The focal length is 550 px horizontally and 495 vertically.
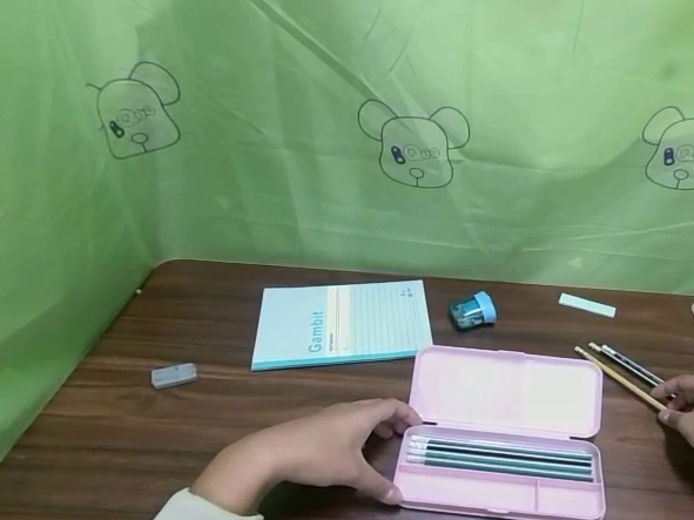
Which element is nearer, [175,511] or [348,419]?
[175,511]

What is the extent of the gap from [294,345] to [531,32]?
45.9 centimetres

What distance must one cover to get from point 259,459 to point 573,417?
0.307 meters

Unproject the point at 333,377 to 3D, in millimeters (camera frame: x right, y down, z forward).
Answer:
(-14, 150, 642)

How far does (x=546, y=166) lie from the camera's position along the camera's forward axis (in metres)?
0.598

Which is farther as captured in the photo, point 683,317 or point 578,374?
point 683,317

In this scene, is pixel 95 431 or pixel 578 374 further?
pixel 95 431

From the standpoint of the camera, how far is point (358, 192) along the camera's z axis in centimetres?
69.0

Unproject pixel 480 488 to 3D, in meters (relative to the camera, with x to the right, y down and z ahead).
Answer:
(0.123, 0.240, 0.495)

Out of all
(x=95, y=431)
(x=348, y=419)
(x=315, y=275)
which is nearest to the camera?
(x=348, y=419)

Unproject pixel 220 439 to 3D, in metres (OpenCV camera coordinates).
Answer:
(-0.123, 0.200, 0.586)

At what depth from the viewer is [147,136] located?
27.68 inches

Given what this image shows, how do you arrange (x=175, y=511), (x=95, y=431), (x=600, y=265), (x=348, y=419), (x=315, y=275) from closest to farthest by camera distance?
(x=175, y=511) → (x=348, y=419) → (x=95, y=431) → (x=600, y=265) → (x=315, y=275)

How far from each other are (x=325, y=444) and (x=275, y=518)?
114 mm

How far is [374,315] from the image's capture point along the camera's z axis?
708 mm

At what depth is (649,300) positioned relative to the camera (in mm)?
715

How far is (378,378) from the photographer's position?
0.631 metres

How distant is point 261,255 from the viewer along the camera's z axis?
2.630ft

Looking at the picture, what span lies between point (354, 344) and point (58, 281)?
0.971 feet

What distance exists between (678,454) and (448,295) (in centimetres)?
35.3

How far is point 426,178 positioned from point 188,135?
11.09 inches

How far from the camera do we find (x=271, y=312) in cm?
72.9

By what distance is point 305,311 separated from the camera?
725 millimetres
